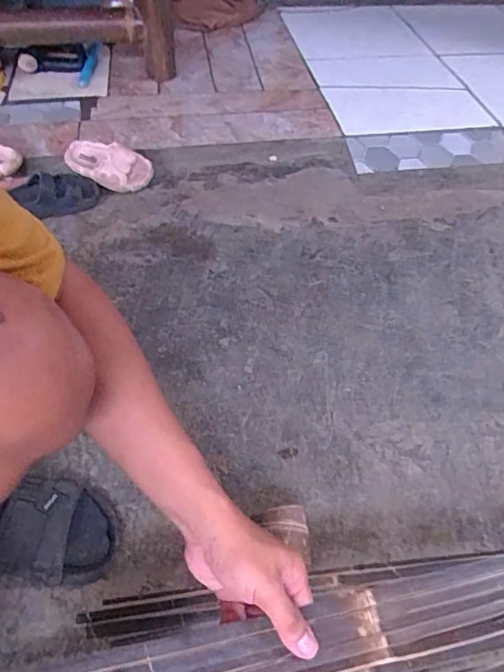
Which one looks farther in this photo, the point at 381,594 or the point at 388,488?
the point at 388,488

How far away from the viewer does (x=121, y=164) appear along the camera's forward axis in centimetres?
98.9

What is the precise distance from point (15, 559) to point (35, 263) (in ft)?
1.241

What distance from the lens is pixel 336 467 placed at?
67.1 centimetres

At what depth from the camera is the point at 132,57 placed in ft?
4.044

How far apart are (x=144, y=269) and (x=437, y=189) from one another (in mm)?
674

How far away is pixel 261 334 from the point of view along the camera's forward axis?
809mm

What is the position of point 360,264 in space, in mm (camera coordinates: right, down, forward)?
(212, -140, 926)

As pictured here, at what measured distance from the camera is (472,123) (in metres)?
1.202

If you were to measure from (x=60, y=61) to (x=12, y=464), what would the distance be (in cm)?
132.7

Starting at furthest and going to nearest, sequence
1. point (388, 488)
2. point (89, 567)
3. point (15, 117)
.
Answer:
point (15, 117), point (388, 488), point (89, 567)

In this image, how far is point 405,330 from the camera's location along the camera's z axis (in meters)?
0.839

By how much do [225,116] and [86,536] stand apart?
97.4cm

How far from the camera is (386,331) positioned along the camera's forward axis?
836 millimetres

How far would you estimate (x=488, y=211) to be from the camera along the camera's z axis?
1046 millimetres

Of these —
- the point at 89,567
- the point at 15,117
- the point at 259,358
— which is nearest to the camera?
the point at 89,567

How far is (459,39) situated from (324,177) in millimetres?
829

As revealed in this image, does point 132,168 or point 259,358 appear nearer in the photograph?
point 259,358

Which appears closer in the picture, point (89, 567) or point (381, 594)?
point (381, 594)

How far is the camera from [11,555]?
1.713 feet

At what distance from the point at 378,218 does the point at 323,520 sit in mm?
646

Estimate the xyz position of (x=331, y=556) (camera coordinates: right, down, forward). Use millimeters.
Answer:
(100, 278, 594)

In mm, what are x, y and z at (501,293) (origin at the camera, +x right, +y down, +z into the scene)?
(481, -83, 910)
